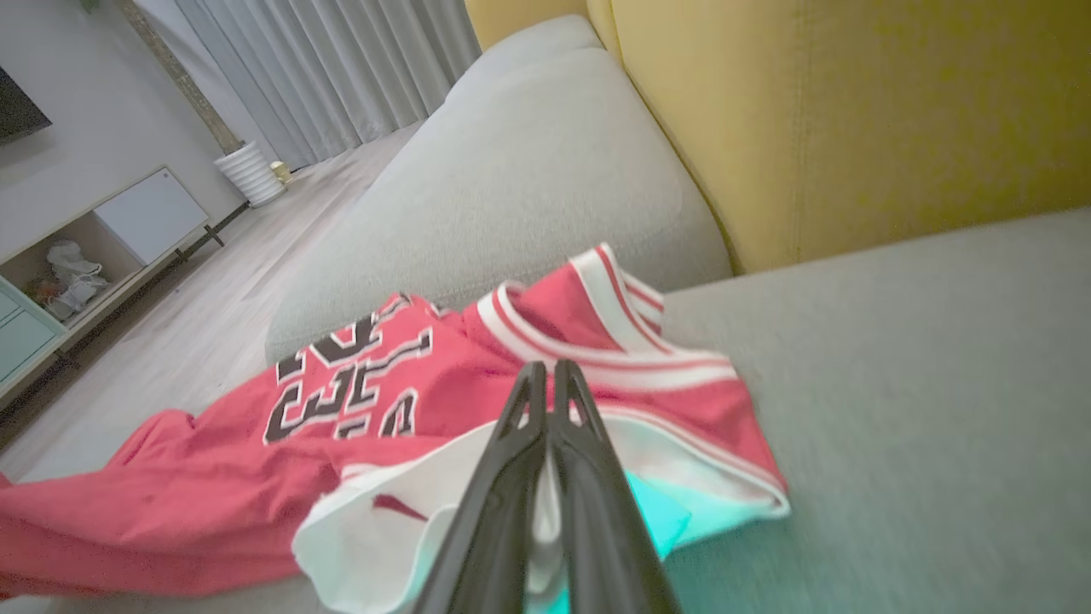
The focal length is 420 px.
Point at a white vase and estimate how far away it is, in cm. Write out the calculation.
Location: (247, 170)
Opposite edges: (235, 187), (269, 162)
Size in the image = √((269 - 235)² + (187 - 162)²) = 42 px
True size ≈ 29.0 cm
Depth = focal length · true size / size in the image = 420 · 29.0 / 42 = 290.0 cm
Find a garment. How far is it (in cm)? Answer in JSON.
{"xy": [213, 504], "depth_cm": 17.9}
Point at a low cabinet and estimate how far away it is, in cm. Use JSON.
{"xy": [86, 255], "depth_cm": 195.6}
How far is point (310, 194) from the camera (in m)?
2.715
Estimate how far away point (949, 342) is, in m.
0.176
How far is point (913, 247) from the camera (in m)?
0.242
